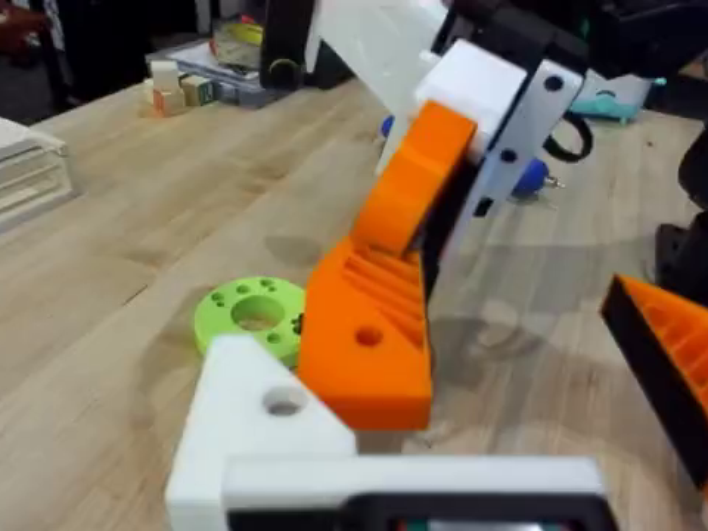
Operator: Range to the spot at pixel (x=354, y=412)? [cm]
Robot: I'd estimate 13.6 cm.
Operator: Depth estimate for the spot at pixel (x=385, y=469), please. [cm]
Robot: Maybe 12.2 cm.
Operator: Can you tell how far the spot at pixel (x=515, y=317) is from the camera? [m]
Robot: Approximately 0.427 m.
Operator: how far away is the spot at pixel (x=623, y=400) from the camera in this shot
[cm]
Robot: 36.6 cm or so.
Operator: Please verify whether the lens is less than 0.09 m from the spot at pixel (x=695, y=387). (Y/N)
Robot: N
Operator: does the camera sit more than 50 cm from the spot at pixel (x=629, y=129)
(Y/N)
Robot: Y
